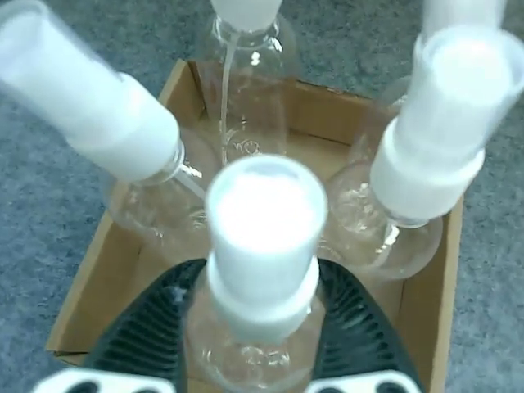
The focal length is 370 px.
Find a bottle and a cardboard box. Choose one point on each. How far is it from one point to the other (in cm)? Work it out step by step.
Bottle: at (246, 52), depth ~ 13.3 cm
Cardboard box: at (119, 266), depth ~ 17.4 cm
Difference across the image ~ 10.5 cm
Depth difference = 17.4 - 13.3 = 4.1 cm
Distance = sqrt(difference across the image**2 + depth difference**2) = sqrt(10.5**2 + 4.1**2) = 11.3 cm
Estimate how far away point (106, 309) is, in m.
0.17
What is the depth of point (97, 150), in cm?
8.4
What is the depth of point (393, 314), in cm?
18.7
